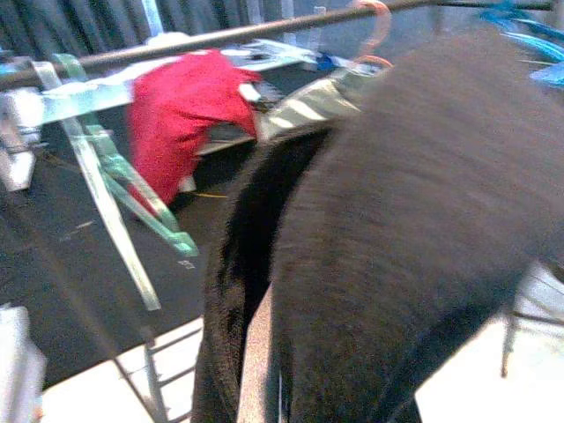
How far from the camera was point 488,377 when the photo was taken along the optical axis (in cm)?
89.2

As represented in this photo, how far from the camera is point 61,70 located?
0.365 meters

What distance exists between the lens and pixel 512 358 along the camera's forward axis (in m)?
0.925

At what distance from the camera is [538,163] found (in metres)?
0.063

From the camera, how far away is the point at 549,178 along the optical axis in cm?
6.3
